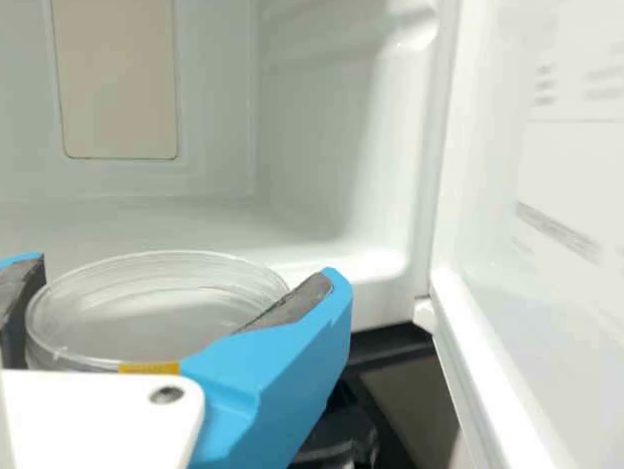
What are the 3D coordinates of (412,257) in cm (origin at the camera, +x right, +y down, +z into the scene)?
(5.6, 1.3, 25.0)

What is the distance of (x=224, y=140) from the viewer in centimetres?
45.1

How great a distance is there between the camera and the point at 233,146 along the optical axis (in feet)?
1.489

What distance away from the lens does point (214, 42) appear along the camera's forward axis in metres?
0.430

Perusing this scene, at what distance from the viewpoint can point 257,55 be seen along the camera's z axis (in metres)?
0.431

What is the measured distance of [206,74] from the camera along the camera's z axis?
1.425 ft

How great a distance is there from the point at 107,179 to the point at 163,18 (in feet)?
0.500

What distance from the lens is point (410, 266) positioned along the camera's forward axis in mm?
249

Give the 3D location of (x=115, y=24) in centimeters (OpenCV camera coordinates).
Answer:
(-16.9, -18.1, 39.1)

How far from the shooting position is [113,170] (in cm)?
41.8

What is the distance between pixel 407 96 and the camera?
9.24 inches

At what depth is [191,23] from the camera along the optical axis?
0.417m

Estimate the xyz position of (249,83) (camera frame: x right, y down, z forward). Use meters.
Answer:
(-0.061, -0.147, 0.443)
